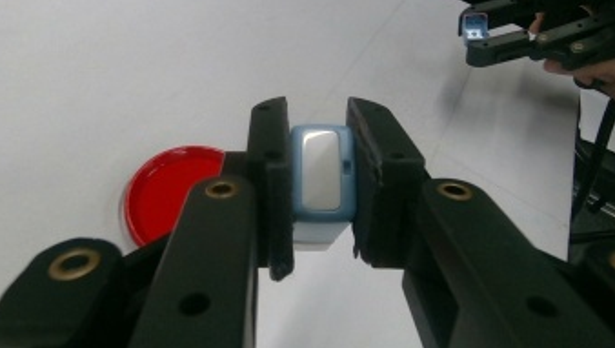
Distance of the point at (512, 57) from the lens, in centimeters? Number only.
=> 29.2
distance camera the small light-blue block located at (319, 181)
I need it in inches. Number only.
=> 4.0
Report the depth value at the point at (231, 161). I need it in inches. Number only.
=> 3.7
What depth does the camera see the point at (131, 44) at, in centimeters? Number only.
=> 28.4
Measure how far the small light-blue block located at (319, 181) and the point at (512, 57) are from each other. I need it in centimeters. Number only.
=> 25.5
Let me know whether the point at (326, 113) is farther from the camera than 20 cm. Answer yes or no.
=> Yes
